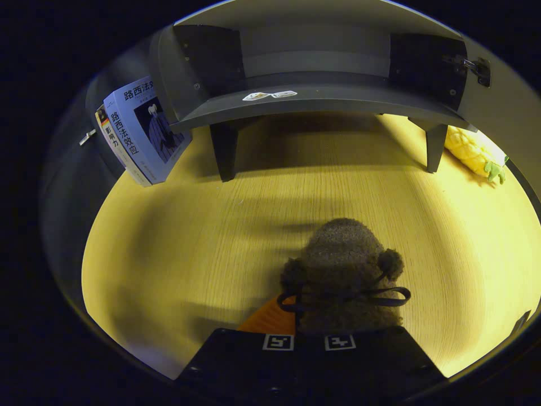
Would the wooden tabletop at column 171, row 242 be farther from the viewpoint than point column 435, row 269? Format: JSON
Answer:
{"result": true}
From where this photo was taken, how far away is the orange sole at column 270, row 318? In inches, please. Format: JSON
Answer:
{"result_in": 3.7}
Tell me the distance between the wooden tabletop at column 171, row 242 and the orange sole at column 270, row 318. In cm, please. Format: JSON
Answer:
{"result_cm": 18.7}
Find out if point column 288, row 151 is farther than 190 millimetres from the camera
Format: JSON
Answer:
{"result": true}
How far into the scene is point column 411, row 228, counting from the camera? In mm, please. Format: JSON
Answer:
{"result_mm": 169}
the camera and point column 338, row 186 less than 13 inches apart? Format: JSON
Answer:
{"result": true}
